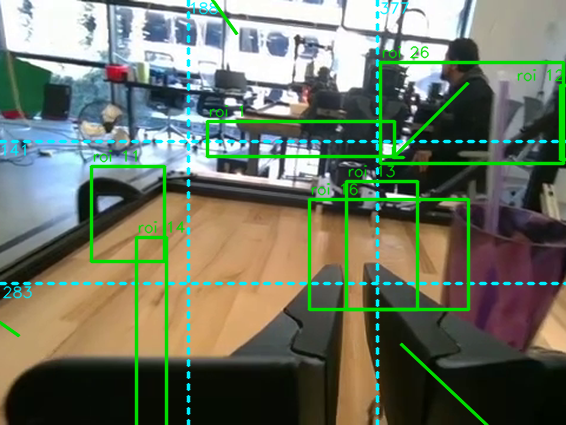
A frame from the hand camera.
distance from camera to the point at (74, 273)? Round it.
0.5 m

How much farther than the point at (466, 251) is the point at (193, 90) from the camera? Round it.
4.3 m

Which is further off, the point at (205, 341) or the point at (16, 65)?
the point at (16, 65)

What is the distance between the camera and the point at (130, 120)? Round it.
4.7 m

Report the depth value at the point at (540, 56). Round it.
3.8 m

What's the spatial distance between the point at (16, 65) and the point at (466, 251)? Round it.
5.3 m

